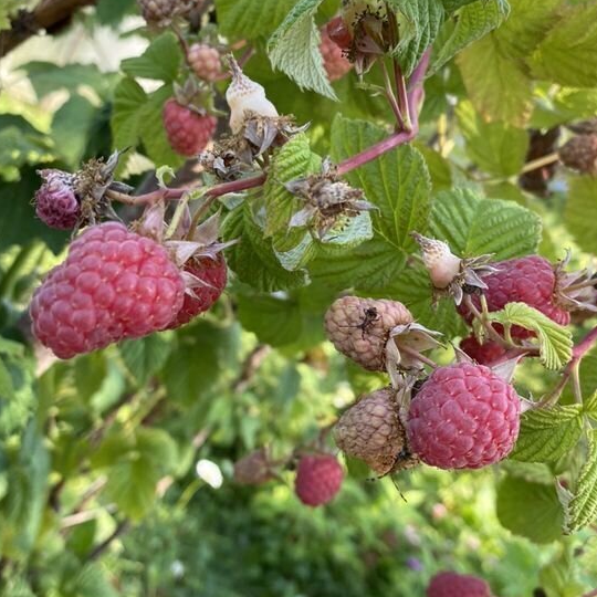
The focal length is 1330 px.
Input: What's the minimum gripper opening that fits around the ripe red raspberry located at (106, 292), in mm?
Output: ~20 mm
